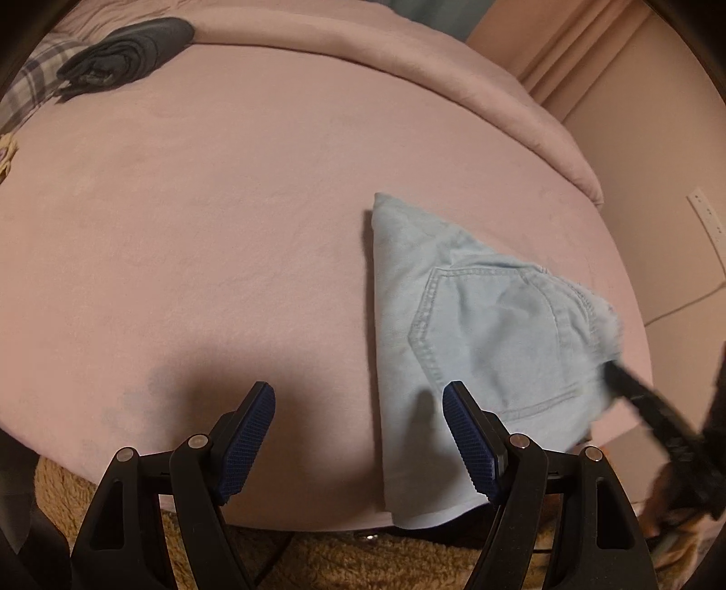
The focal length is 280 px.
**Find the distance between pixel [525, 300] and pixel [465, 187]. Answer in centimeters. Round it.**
About 18 cm

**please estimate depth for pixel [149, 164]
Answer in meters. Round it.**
About 0.15 m

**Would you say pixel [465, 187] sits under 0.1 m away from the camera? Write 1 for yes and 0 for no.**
0

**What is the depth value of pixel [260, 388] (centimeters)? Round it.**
About 10 cm

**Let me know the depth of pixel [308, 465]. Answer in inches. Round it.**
About 4 in

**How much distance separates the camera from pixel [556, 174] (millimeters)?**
About 527 mm

